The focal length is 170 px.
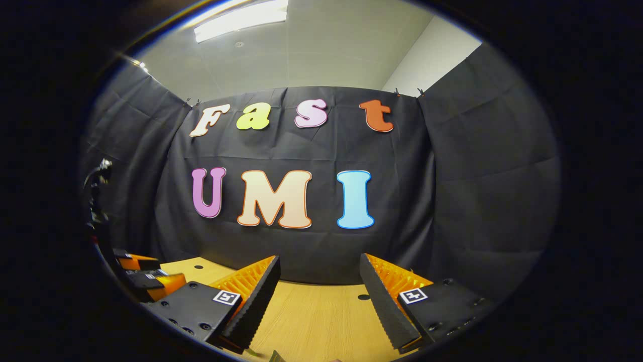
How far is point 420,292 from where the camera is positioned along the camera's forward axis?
0.208 ft

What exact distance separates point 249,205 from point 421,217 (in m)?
0.873

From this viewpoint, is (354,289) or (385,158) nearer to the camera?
(354,289)

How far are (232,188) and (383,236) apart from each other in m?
0.786

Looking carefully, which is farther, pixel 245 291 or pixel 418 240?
pixel 418 240

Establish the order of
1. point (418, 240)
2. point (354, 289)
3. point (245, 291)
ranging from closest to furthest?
point (245, 291) < point (354, 289) < point (418, 240)

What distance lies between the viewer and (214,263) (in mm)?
693

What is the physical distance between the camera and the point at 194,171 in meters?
0.747

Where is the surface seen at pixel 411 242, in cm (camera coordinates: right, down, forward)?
(47.0, 34.1, 70.4)

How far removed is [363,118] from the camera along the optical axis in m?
0.834

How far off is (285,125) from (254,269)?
87.2cm

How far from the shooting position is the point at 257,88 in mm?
2004

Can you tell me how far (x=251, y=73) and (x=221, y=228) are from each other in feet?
7.662

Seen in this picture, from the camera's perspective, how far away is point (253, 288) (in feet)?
0.278

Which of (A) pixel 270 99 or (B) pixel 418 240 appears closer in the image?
(B) pixel 418 240

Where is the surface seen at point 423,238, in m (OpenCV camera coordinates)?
(0.554, 0.328, 0.705)

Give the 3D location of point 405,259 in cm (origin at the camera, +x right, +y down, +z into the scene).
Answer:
(44.3, 44.2, 68.4)

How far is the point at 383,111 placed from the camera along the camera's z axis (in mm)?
848

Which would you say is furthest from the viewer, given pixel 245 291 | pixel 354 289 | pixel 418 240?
pixel 418 240

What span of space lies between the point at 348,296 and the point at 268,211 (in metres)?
0.586

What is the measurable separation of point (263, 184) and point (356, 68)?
213.4 centimetres

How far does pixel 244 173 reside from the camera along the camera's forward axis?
0.750 meters

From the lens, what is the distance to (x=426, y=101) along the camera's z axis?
0.792 m
